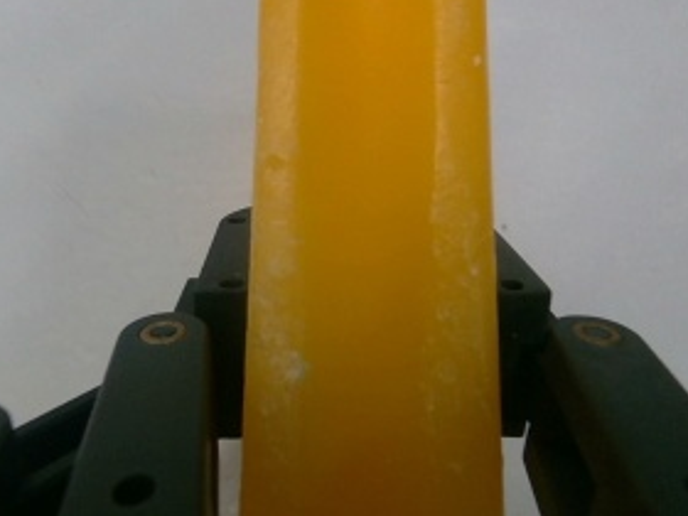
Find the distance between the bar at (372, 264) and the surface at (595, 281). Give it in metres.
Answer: 0.089 m.
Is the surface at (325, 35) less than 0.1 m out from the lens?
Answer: Yes.
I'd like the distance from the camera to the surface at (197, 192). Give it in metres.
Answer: 0.134 m.
